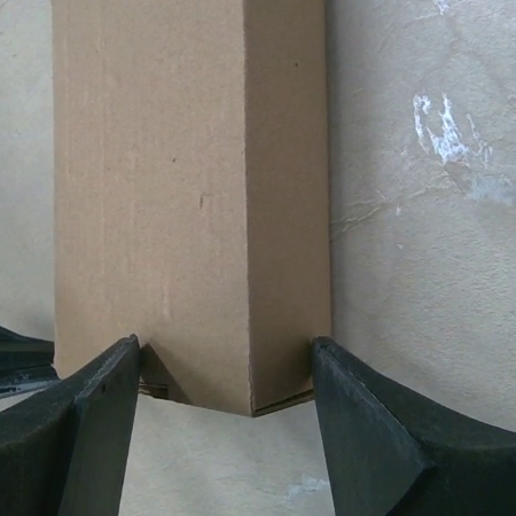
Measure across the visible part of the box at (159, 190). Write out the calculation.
Physical size ≈ 9.7 cm
Edges: (54, 191), (328, 189)
Size in pixels = √((328 - 54)² + (191 - 189)²) = 274 px
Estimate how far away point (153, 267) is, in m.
0.15
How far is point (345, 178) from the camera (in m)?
0.18
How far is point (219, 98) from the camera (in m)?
0.14
